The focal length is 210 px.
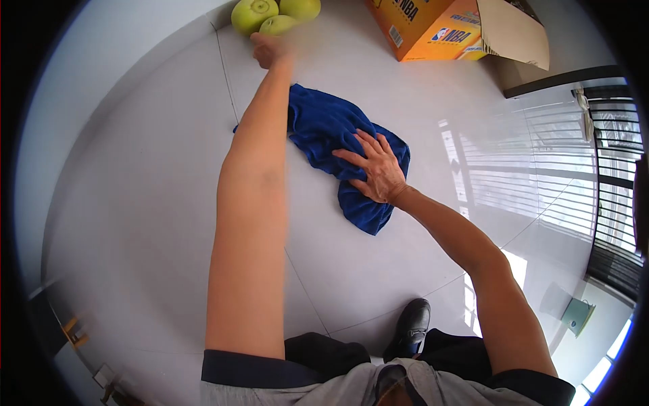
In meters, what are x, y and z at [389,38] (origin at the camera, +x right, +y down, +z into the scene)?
(0.125, -0.362, 0.326)

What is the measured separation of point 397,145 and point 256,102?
0.267 metres

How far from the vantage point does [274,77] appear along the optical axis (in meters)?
0.225

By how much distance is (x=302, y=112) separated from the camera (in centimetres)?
33.9

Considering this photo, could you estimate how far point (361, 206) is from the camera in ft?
1.245

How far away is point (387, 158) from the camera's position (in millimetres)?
352

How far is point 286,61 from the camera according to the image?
0.241 metres

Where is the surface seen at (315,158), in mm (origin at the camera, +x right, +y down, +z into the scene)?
(-28, -86, 363)

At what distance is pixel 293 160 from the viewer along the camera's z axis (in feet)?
1.206

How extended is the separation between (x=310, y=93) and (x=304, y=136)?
0.278 feet

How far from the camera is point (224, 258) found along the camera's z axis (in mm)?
140

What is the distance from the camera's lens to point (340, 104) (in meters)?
0.354

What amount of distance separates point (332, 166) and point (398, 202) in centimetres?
13.0

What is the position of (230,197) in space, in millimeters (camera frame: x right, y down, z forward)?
(-88, -7, 164)

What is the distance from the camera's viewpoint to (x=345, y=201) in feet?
1.257

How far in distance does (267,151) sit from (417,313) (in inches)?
18.18
